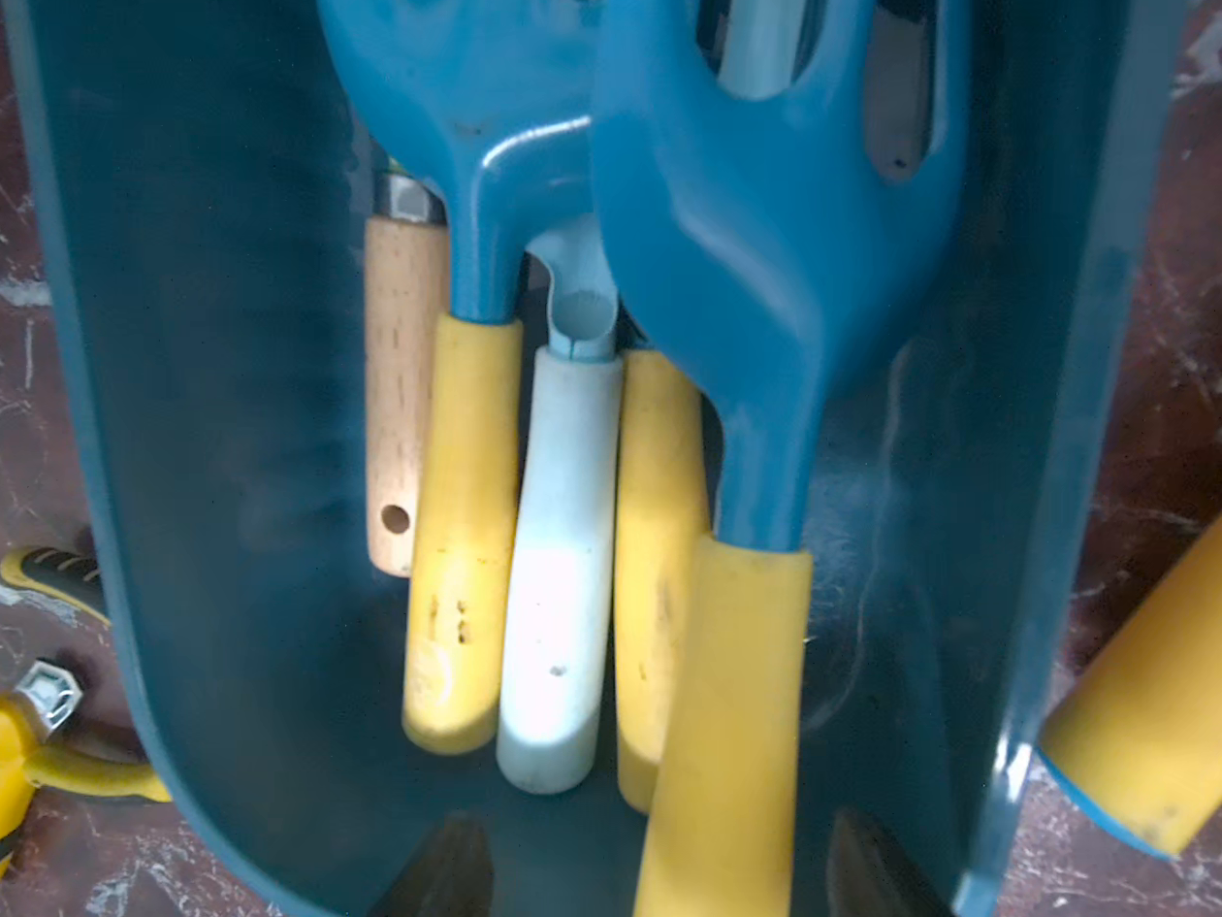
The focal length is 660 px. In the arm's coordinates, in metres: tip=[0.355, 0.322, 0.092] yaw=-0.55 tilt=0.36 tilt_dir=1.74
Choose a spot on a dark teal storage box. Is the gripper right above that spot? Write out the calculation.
Dark teal storage box: pixel (189, 126)
Going straight down, the gripper lands at: (658, 847)
Error right in the image ≈ -0.102 m
Error up in the image ≈ 0.104 m
Image right, in the arm's axes = (cos(yaw), sin(yaw)) = (cos(-0.55), sin(-0.55)) = (0.853, -0.523)
Image up, in the arm's axes = (-sin(yaw), cos(yaw)) = (0.523, 0.853)
Move = error right × image right + error up × image up = -0.102 × (0.853, -0.523) + 0.104 × (0.523, 0.853) = (-0.033, 0.142) m
New position = tip + move = (0.355, 0.322) + (-0.033, 0.142) = (0.322, 0.464) m
Length of the move = √((-0.033)² + 0.142²) = 0.146 m
Lined up (within 0.02 m)? 0.146 ≥ 0.02, so no
